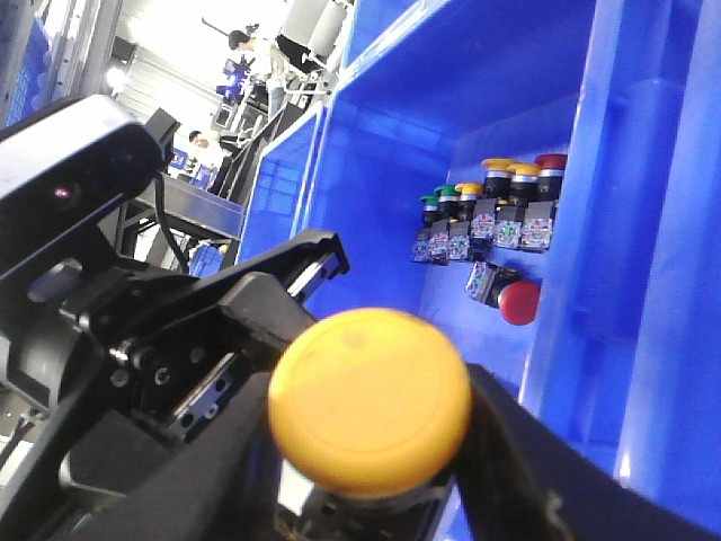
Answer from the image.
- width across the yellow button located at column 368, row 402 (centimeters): 3.4
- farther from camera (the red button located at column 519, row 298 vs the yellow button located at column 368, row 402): red button
